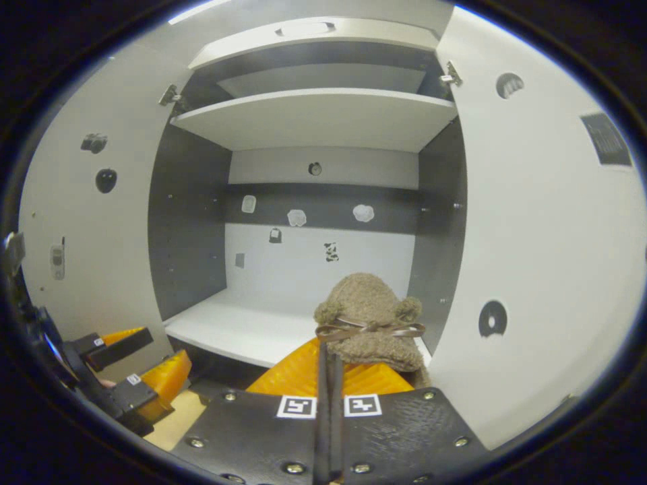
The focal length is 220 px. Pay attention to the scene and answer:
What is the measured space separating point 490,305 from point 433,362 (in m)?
0.15

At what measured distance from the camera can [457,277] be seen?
243 millimetres

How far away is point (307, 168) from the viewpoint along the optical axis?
521mm

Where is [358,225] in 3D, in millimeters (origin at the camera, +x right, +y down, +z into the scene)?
(84, -48, 519)

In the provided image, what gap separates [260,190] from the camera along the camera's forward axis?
21.36 inches

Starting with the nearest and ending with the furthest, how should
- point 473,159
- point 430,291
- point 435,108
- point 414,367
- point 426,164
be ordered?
point 414,367 < point 473,159 < point 435,108 < point 430,291 < point 426,164

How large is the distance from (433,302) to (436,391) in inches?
11.97

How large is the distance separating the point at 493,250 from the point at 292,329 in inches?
14.90

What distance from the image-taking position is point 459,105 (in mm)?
188

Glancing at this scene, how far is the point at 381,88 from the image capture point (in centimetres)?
38.9

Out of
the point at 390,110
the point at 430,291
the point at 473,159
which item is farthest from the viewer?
the point at 430,291

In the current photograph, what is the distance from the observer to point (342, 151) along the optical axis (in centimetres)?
50.3

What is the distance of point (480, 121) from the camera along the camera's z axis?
155 millimetres

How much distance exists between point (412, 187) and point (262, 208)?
1.277 ft

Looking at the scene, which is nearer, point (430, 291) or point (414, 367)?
point (414, 367)

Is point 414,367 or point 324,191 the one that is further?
point 324,191

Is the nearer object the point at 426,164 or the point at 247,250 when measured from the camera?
the point at 426,164

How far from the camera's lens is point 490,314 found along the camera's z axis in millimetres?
142

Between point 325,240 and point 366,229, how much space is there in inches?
4.13

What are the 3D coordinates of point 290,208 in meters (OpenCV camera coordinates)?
(-0.083, -0.098, 0.540)

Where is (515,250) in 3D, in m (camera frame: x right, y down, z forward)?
(0.155, 0.006, 0.123)

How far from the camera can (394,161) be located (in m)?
0.48

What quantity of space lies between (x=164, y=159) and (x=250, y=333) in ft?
1.35
